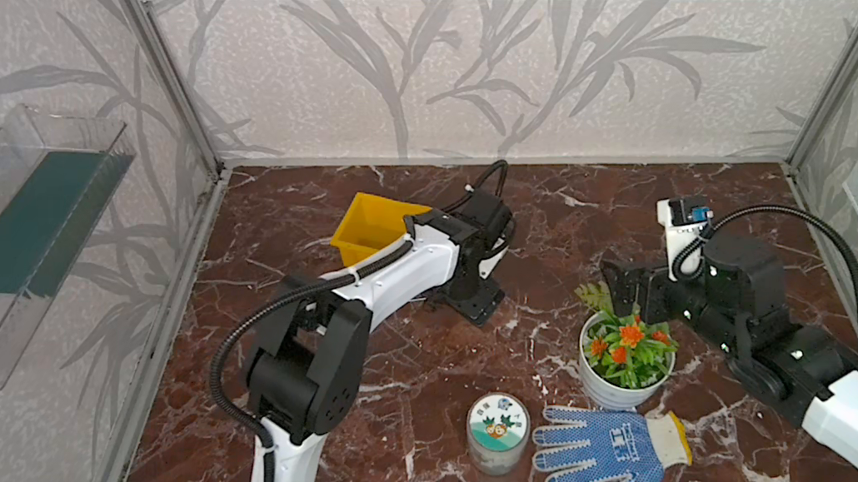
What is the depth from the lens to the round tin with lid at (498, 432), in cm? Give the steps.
Actual span ≈ 11.0 cm
Opposite edges: (498, 390), (498, 474)
Apparent span = 474 − 390 = 84 px
Focal length ≈ 610 px
Distance = focal length × actual span / apparent span = 610 × 11.0 / 84 = 79.9 cm
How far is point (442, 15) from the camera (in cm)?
103.3
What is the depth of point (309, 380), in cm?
53.9
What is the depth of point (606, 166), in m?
1.24
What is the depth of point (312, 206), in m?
1.17
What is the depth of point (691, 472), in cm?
85.5
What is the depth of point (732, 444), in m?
0.88
